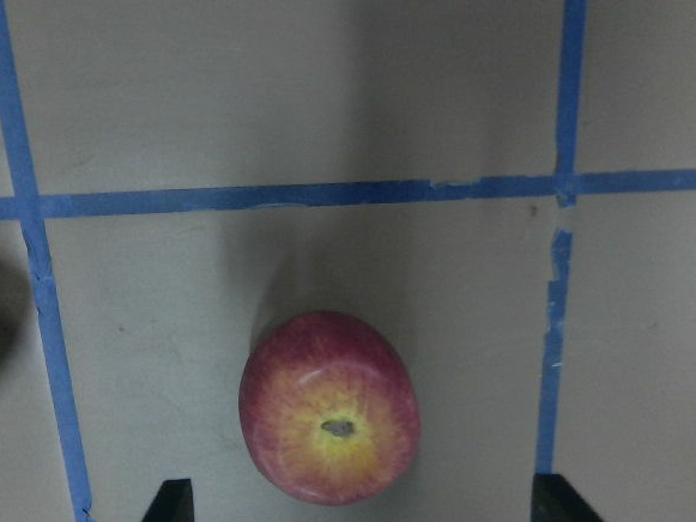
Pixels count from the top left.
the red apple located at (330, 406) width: 0.069 m
